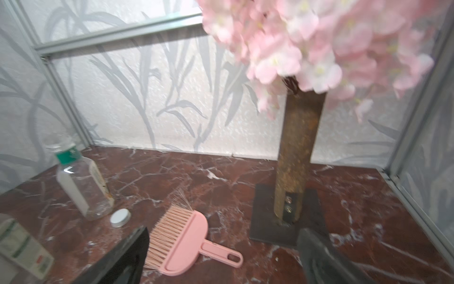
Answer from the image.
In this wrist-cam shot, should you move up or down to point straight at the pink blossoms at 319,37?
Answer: up
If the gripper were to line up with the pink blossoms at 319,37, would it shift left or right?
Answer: right
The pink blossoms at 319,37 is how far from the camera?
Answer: about 13 centimeters
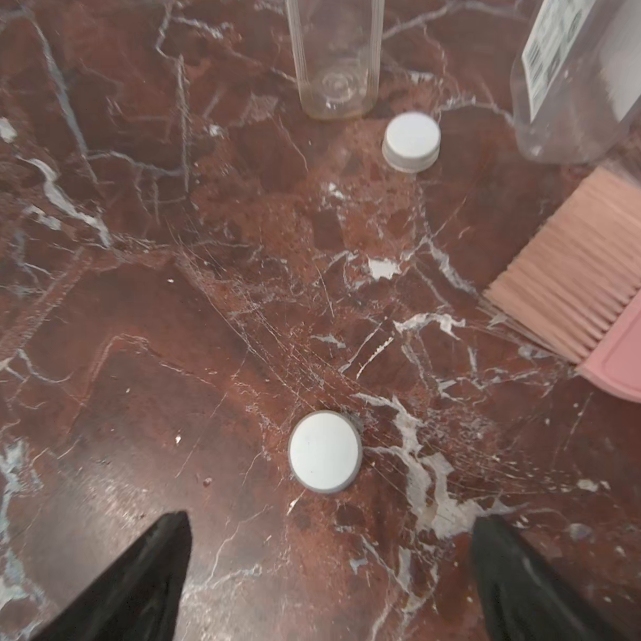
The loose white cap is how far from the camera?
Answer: about 19 centimeters
